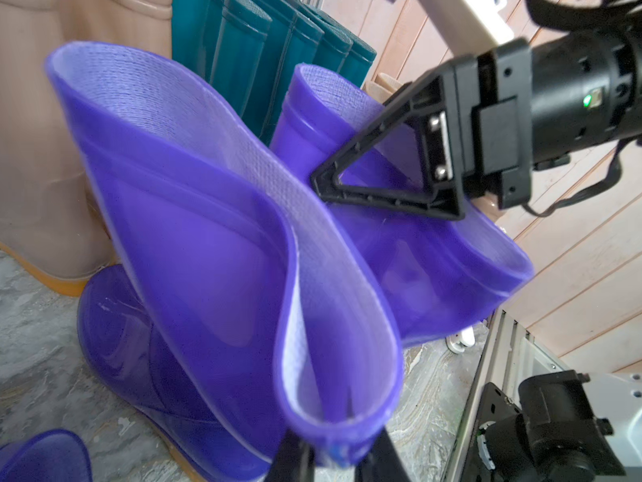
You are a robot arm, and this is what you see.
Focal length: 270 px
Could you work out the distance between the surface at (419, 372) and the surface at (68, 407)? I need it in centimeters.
distance from the surface at (419, 372) to the surface at (68, 407) is roughly 38.8 cm
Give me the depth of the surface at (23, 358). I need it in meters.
Seen from the camera, the surface at (23, 358) lies at a depth of 0.247 m.
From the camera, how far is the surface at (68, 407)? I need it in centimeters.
Along the camera's viewing axis, the surface at (68, 407) is 23.5 cm out.
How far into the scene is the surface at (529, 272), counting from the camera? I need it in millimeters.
The surface at (529, 272) has a depth from the camera of 132 mm.
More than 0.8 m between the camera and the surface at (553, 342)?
no
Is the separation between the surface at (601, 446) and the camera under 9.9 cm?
no
